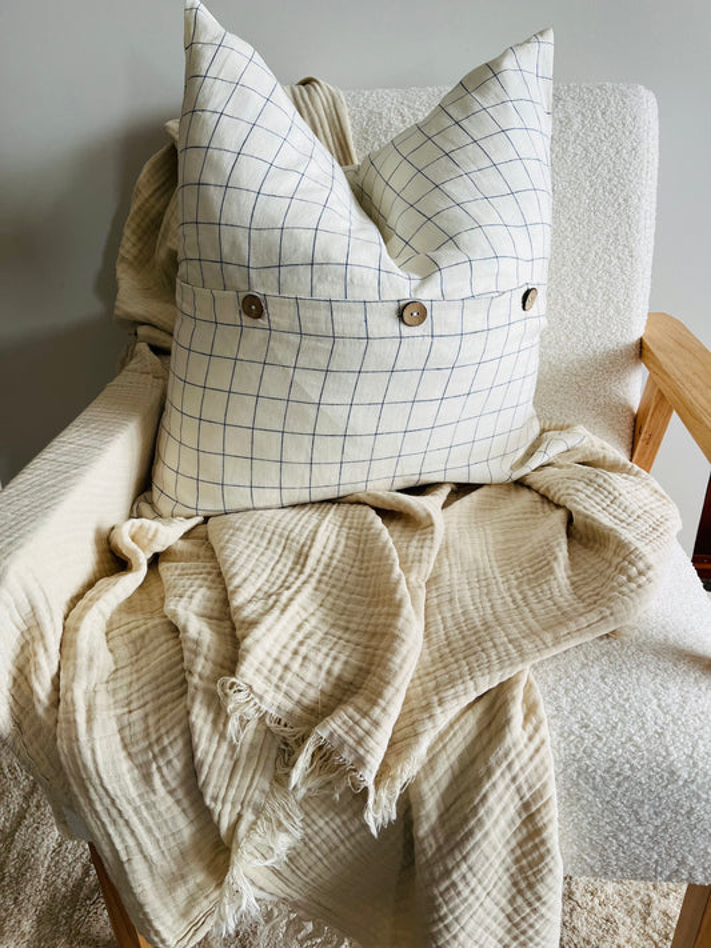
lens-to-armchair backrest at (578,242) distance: 1.32 m
